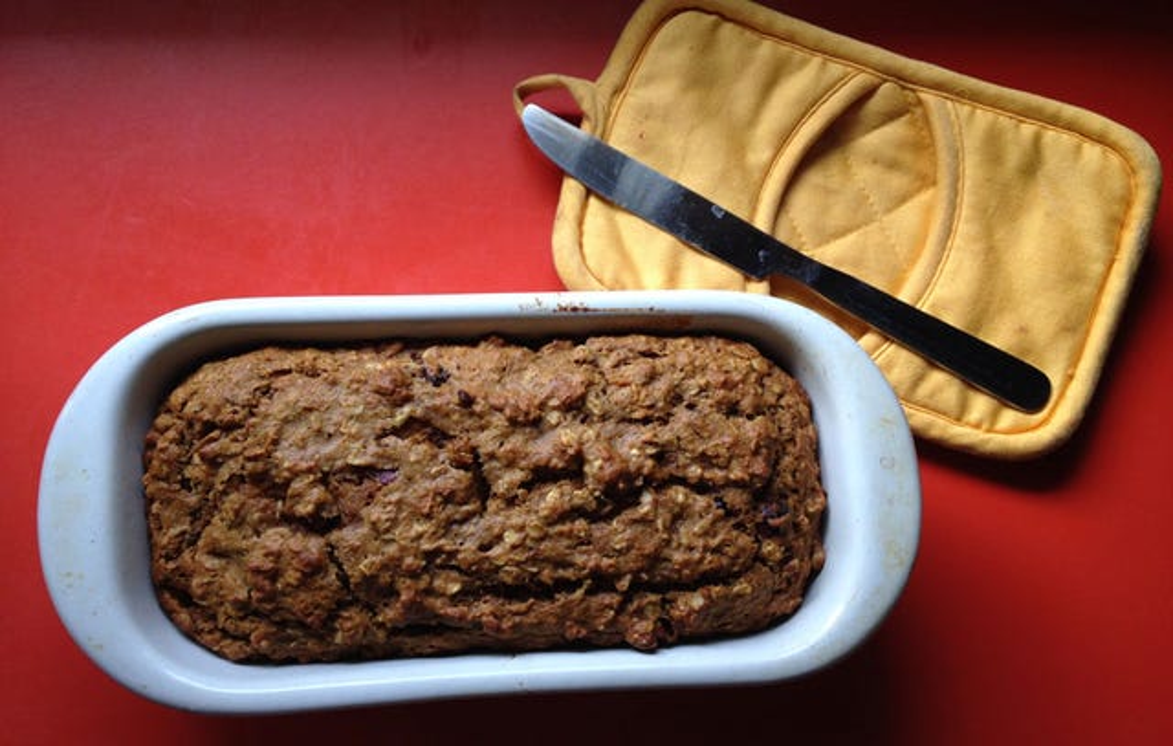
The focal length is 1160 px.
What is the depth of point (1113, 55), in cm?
49.2
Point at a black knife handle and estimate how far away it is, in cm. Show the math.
Position in the image: (935, 340)
Edge pixels: (807, 268), (1047, 400)
Apparent size = sqrt((1047 - 807)^2 + (400 - 268)^2) = 274 px
Actual size: about 10.7 cm
Depth = focal length * actual size / apparent size = 1160 * 10.7 / 274 = 45.3 cm
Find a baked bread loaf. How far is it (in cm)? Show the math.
Position in the image: (484, 495)
Edge pixels: (149, 512), (820, 484)
Apparent size = sqrt((820 - 149)^2 + (512 - 484)^2) = 672 px
Actual size: about 22.0 cm
Depth = focal length * actual size / apparent size = 1160 * 22.0 / 672 = 38.0 cm
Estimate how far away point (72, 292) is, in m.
0.469
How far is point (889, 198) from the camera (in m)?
0.472
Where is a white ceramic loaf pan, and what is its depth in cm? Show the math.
Position in the image: (215, 329)
Edge pixels: (39, 519), (919, 490)
Apparent size = sqrt((919 - 39)^2 + (519 - 490)^2) = 880 px
Actual size: about 28.4 cm
Depth = focal length * actual size / apparent size = 1160 * 28.4 / 880 = 37.4 cm
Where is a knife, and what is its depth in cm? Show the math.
Position in the image: (779, 259)
Edge pixels: (523, 123), (1047, 398)
Apparent size = sqrt((1047 - 523)^2 + (398 - 123)^2) = 592 px
Actual size: about 23.3 cm
Depth = focal length * actual size / apparent size = 1160 * 23.3 / 592 = 45.7 cm
